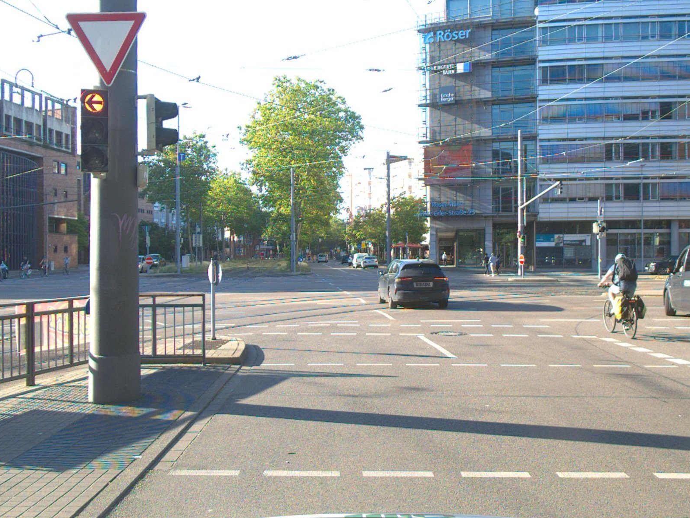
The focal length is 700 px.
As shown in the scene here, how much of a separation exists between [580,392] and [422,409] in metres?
2.15

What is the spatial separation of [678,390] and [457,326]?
7447mm

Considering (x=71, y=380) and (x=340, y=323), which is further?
(x=340, y=323)

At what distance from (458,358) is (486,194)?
2114 inches

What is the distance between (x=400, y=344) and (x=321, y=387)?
4332 millimetres

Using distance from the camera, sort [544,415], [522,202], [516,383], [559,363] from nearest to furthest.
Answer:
[544,415], [516,383], [559,363], [522,202]

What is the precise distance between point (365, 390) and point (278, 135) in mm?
61181

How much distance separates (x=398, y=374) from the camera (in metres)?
9.19

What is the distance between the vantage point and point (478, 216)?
6297 cm

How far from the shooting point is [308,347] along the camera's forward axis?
470 inches

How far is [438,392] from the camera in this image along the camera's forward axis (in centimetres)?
799

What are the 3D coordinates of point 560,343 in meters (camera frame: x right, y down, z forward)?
(3.94, 1.48, 12.67)

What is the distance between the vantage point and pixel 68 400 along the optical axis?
7511mm

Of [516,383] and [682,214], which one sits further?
[682,214]

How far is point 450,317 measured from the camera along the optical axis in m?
17.6

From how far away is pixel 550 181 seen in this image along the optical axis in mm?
59865

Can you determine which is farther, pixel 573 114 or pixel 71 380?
pixel 573 114

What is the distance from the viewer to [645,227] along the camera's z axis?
59.7 metres

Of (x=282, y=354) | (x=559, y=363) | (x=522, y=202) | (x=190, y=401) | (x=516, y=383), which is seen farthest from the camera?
(x=522, y=202)

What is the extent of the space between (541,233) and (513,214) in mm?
3024

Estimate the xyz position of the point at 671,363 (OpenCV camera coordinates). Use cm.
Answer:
(490, 149, 1035)

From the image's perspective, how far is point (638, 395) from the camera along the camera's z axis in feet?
25.9

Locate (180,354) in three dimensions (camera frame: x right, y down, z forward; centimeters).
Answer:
(-234, 130, 1003)
